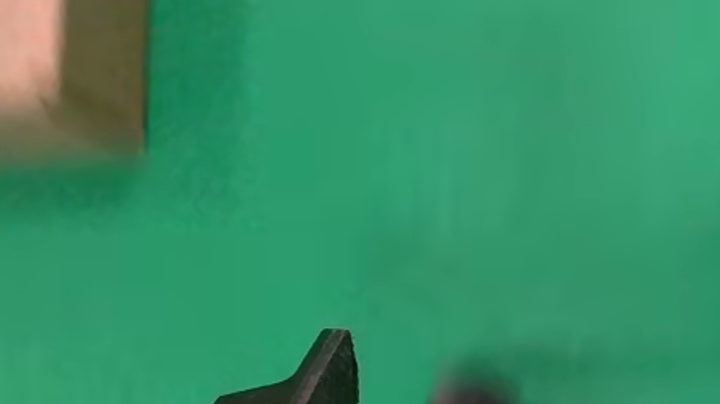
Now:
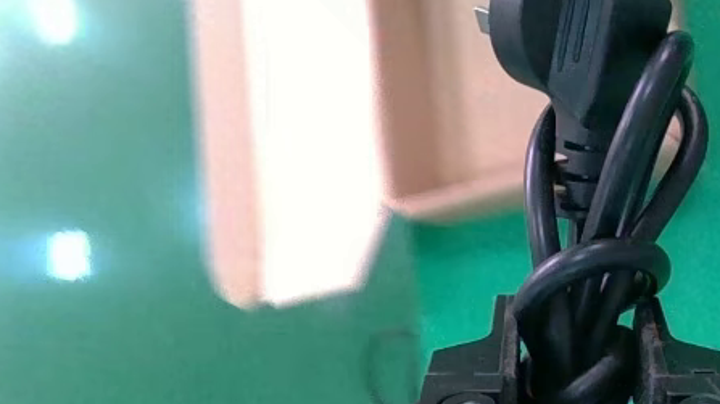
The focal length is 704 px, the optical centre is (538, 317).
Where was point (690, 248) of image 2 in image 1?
[143, 232]
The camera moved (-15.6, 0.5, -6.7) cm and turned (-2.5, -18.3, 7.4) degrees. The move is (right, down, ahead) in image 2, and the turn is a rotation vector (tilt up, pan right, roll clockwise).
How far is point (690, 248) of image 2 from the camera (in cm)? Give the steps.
Same point in image 1: (143, 232)
Lens distortion: small
Without the rotation = (143, 232) rotated by (2.5, 18.3, -7.4) degrees = (391, 244)
Shift in x = 391 - 690 = -299 px
Pixels from centre = 391 - 538 = -147 px
Depth = (focal length * move right - pixels from centre * move ahead) / shift = (704 * (-15.6) - (-147) * (-6.7)) / (-299) = (-10982.4 - 984.9) / (-299) = -11967.3 / (-299) = 40.0 cm
